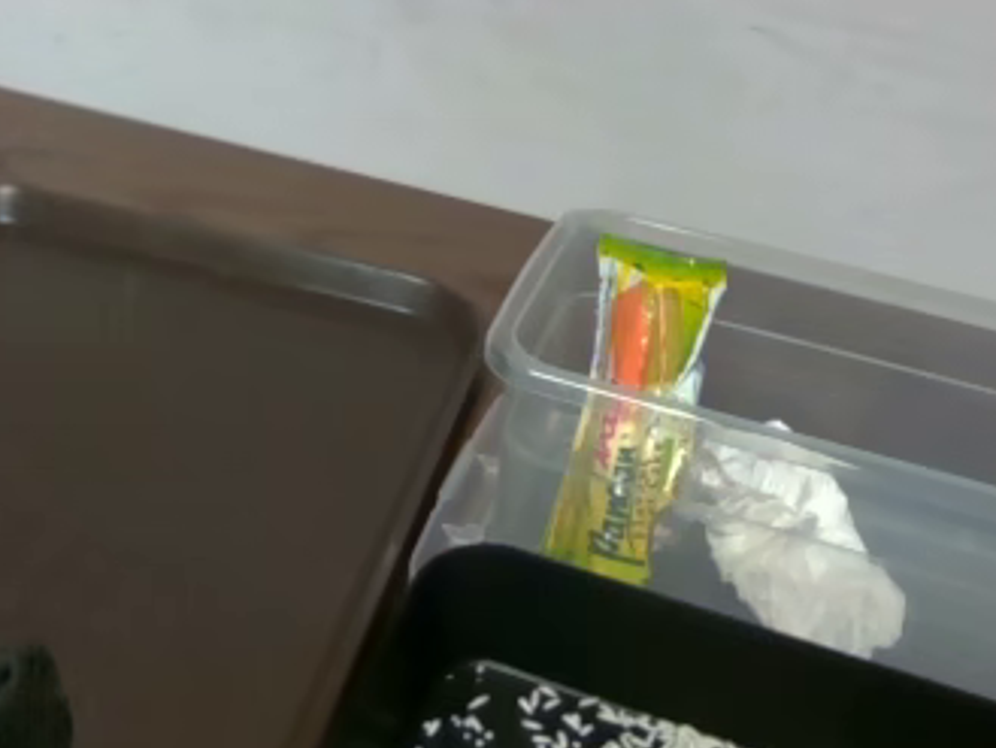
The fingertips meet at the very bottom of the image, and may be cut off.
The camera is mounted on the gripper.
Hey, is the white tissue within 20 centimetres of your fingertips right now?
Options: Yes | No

No

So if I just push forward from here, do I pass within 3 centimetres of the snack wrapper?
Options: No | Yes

No

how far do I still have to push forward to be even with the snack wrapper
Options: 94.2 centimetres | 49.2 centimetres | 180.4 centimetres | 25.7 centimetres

25.7 centimetres

